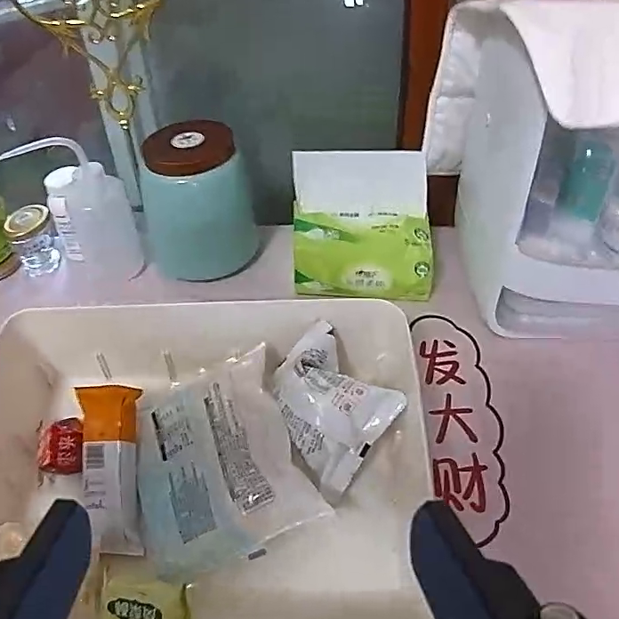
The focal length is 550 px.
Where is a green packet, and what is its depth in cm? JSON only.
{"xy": [339, 254], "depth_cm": 46.9}
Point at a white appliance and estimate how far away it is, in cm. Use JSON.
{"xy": [615, 238], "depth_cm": 35.6}
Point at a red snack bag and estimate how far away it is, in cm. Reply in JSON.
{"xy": [62, 439], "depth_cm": 39.8}
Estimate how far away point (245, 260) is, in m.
0.530
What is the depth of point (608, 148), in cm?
31.2
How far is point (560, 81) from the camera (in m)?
0.256
